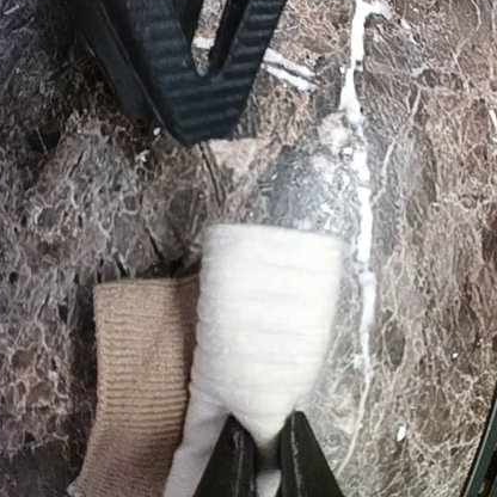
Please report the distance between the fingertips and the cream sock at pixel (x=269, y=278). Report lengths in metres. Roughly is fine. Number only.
0.04
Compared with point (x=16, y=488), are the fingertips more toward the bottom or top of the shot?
top
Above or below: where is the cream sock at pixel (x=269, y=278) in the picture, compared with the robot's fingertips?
above
